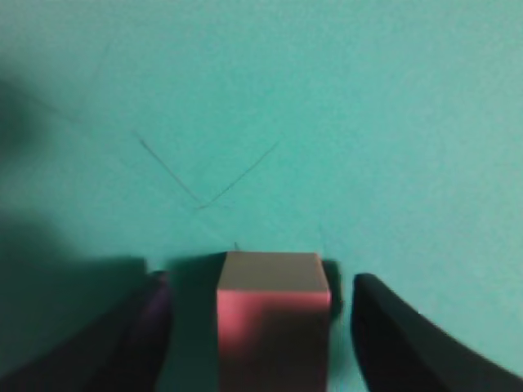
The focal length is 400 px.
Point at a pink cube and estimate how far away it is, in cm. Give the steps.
Position in the image: (273, 294)
Endpoints: (218, 321), (328, 321)
Apparent span = 328 - 218 = 110 px
True span ≈ 2.9 cm
Distance from the camera = focal length · true span / apparent span = 400 · 2.9 / 110 = 10.5 cm
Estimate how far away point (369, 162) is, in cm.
13.2
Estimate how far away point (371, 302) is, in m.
0.100
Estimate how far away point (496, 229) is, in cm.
13.5
